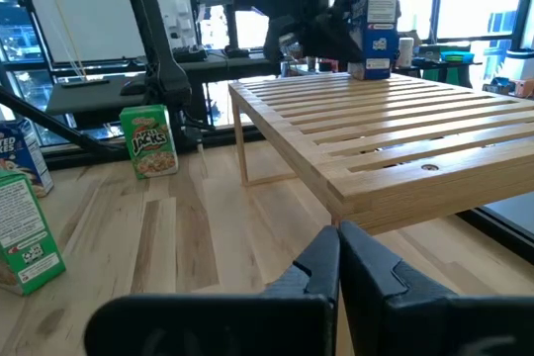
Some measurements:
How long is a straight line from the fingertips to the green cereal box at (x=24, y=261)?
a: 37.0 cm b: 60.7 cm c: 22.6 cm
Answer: a
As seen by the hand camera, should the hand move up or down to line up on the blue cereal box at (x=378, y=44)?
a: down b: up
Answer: b
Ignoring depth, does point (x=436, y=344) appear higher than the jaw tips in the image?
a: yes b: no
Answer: b
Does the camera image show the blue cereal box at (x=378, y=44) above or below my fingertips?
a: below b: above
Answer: b
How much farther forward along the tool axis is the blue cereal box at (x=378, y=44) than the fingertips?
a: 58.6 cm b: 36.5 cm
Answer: b
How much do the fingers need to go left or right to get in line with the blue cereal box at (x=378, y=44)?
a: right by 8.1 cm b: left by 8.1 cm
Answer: a
